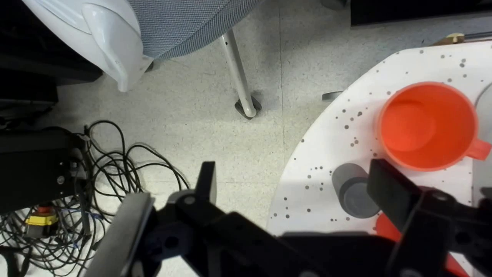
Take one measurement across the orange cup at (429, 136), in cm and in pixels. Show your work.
Actual size ≈ 5.6 cm
Edge pixels: (416, 83), (438, 170)
Apparent size = √((438 − 416)² + (170 − 83)²) = 90 px
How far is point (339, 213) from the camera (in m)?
0.242
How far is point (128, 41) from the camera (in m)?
0.254
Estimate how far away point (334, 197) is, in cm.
24.2
